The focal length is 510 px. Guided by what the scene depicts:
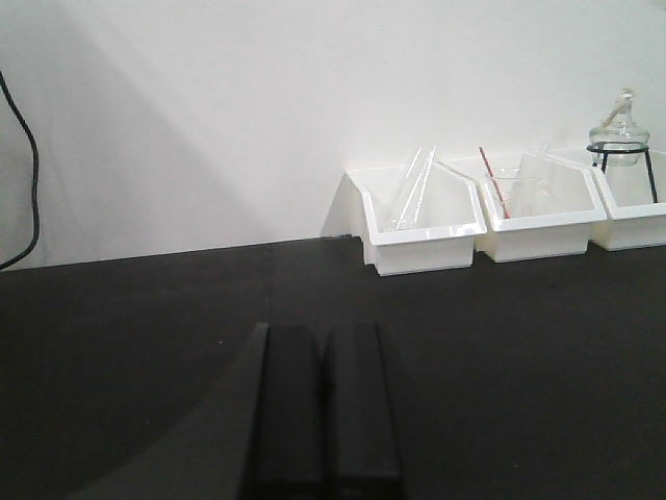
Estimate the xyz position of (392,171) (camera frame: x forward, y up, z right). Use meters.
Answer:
(0.862, 0.092, 0.119)

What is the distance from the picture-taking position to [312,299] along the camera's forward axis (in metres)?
0.641

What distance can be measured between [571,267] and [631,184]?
9.40 inches

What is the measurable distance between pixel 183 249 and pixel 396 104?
0.428m

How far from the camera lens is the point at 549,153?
2.870 ft

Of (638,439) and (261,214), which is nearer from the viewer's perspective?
(638,439)

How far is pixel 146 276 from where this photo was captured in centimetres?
76.4

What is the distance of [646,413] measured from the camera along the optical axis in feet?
1.280

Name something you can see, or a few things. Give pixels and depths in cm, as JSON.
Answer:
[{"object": "black tabletop", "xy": [126, 345], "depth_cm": 56.8}]

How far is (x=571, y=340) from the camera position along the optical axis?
0.500 metres

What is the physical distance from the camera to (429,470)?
73mm

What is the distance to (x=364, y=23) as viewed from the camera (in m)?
0.797

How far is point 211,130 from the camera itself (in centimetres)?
82.1

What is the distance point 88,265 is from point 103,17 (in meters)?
0.384

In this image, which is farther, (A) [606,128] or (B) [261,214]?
(B) [261,214]

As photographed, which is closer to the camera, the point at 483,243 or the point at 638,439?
the point at 638,439

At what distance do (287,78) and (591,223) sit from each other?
1.590 ft

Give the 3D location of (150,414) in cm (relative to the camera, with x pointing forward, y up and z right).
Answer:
(44.3, -16.1, -14.7)
